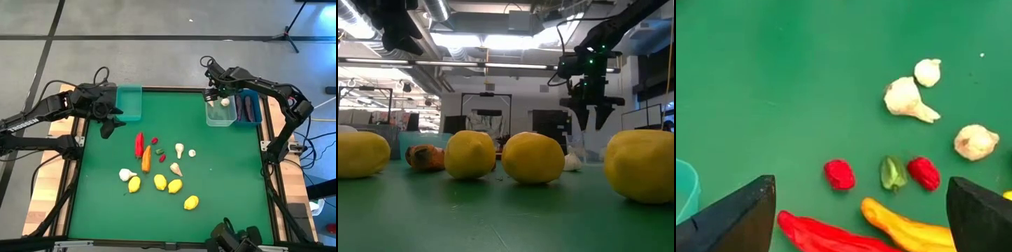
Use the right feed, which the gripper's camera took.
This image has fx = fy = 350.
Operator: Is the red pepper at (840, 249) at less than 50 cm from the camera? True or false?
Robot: true
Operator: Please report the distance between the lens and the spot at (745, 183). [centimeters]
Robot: 34.3 cm
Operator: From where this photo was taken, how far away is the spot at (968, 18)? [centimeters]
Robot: 54.9 cm
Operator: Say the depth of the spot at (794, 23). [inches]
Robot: 18.3 in
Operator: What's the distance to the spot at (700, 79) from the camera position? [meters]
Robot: 0.391 m
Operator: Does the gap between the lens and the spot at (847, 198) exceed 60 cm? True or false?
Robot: false
